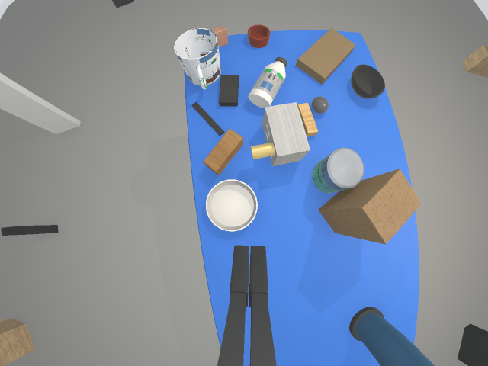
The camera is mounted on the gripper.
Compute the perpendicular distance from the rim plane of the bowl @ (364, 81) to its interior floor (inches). 1.8
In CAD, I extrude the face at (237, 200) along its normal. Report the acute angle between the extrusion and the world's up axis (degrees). 0
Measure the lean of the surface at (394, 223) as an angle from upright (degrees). 90
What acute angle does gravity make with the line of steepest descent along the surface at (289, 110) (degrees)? 90
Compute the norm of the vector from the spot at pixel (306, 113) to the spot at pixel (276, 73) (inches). 4.4
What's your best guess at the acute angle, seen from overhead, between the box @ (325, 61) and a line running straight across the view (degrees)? 49
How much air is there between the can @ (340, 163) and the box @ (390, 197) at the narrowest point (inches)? 0.2
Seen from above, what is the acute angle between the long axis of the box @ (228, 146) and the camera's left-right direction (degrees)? 53
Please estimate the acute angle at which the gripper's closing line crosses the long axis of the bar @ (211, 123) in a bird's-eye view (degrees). 47
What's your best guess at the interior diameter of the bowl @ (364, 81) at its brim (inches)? 3.4
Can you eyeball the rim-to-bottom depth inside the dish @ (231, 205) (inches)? 1.1
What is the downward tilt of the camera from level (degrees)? 83
